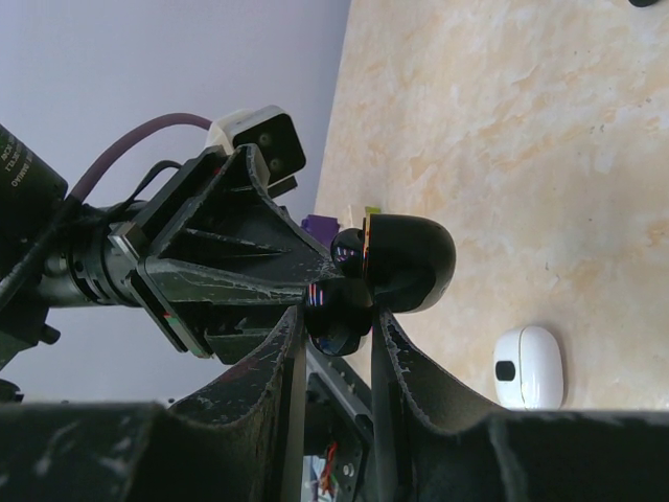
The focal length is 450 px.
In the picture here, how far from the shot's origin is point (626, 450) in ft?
0.10

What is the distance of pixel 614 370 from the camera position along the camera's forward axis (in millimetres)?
230

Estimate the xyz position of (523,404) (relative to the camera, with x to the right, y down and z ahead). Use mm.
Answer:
(110, 89, 257)

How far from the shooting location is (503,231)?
0.33m

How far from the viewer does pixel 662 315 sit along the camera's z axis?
21.1cm

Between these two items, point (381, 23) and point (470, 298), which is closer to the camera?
point (470, 298)

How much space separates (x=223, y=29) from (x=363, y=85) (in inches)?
10.78

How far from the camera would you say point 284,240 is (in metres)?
0.19

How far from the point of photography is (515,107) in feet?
1.08

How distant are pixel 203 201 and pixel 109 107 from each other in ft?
1.98

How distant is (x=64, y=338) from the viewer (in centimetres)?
73.6

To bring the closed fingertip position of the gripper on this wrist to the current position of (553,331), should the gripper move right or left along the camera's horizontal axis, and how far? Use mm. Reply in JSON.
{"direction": "right", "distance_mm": 132}

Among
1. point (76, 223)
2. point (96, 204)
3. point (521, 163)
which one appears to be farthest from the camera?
point (96, 204)

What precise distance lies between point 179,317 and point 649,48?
277mm

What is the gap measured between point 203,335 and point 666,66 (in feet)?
0.88

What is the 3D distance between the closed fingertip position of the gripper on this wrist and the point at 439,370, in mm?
59

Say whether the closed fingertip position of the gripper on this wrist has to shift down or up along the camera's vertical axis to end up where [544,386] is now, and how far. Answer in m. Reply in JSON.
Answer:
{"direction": "down", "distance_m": 0.055}

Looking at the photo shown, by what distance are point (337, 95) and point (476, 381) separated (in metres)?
0.54

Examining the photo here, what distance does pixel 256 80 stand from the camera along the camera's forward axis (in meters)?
0.76

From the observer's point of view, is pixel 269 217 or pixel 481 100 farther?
pixel 481 100

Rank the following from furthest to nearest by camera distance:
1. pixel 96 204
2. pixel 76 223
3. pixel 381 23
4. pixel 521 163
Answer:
pixel 96 204 > pixel 381 23 > pixel 521 163 > pixel 76 223

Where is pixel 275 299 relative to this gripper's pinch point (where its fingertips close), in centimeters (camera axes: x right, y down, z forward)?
(-2.5, -0.3, 2.6)

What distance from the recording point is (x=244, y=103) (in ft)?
2.50

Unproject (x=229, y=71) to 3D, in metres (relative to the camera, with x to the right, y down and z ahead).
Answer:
(-0.172, -0.293, 0.748)

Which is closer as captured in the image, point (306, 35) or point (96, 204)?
point (96, 204)

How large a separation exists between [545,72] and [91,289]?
316mm

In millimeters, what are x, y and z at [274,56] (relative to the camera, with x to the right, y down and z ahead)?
(-101, -326, 766)
